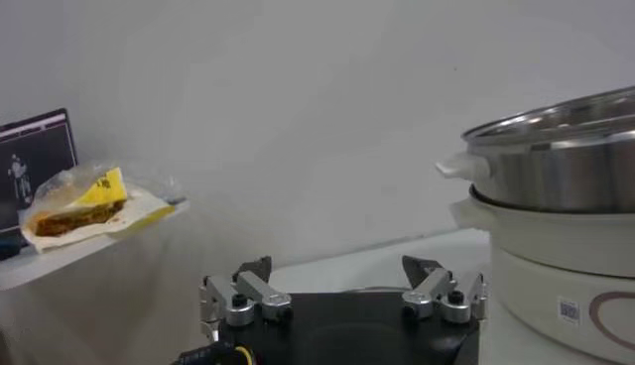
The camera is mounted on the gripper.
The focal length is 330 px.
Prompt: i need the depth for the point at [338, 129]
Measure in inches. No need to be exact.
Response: 27 in or so.

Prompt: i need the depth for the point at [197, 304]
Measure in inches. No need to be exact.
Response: 31 in or so.

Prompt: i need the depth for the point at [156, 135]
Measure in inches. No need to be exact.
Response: 28 in or so.

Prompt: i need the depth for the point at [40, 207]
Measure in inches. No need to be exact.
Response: 17 in or so.

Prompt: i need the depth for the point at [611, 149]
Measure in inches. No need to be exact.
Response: 9 in or so.

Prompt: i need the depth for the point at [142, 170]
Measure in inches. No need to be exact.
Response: 24 in or so.

